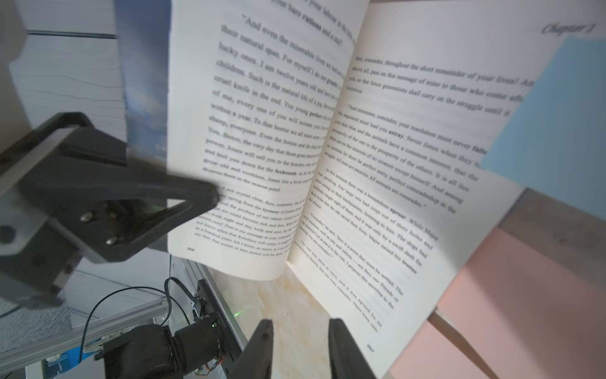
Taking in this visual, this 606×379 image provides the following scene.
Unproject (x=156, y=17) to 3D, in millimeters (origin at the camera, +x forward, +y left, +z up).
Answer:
(95, 64, 76)

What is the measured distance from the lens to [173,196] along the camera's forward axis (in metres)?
0.121

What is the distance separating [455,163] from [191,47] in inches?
5.85

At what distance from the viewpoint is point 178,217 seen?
13.3 cm

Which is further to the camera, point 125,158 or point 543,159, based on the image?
point 125,158

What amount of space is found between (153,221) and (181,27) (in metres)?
0.101

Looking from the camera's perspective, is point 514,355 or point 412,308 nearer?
point 514,355

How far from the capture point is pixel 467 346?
123mm

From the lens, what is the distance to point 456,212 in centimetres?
12.1

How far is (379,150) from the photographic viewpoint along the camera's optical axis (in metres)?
0.150

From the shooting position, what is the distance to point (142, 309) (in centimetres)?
57.7

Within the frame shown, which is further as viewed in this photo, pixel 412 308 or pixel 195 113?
pixel 412 308

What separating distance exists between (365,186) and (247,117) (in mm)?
95

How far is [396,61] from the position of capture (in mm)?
138

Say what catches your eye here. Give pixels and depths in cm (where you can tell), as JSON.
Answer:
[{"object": "book", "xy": [377, 164], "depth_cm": 15.1}, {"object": "blue note", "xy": [557, 114]}]

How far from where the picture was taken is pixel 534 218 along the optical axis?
10.0cm

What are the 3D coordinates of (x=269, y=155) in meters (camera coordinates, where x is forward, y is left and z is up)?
(0.131, 0.019, 0.025)

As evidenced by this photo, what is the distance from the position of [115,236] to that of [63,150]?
0.160 feet
